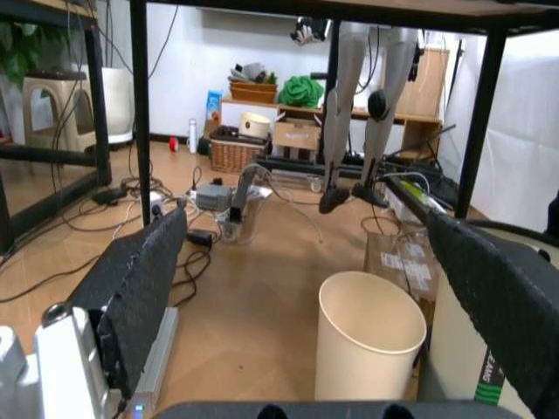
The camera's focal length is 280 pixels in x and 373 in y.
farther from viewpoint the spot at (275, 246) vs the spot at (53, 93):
The spot at (53, 93).
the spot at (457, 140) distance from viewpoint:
2.05 m.
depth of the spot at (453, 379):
0.47 m.
